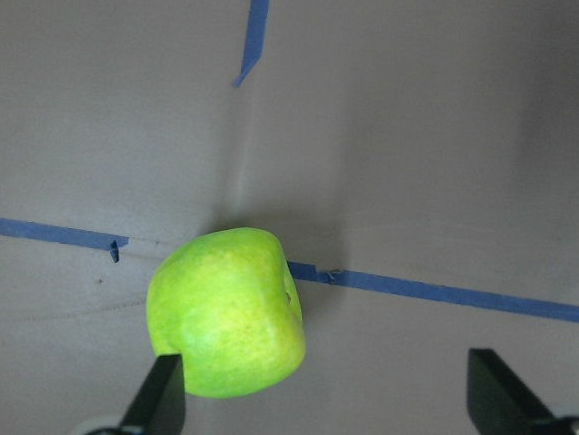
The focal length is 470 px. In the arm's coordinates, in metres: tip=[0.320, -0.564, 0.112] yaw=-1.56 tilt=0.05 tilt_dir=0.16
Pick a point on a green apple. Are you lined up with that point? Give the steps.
Green apple: at (224, 308)
Going straight down, the gripper lands at: (310, 280)
Error right in the image ≈ -0.041 m
Error up in the image ≈ 0.003 m
Image right, in the arm's axes = (cos(yaw), sin(yaw)) = (cos(-1.56), sin(-1.56)) = (0.011, -1.000)
Image up, in the arm's axes = (-sin(yaw), cos(yaw)) = (1.000, 0.011)
Move = error right × image right + error up × image up = -0.041 × (0.011, -1.000) + 0.003 × (1.000, 0.011) = (0.003, 0.041) m
Target = tip + move = (0.320, -0.564) + (0.003, 0.041) = (0.323, -0.523) m
Length of the move = √(0.003² + 0.041²) = 0.041 m
Lined up (within 0.02 m)? 0.041 ≥ 0.02, so no
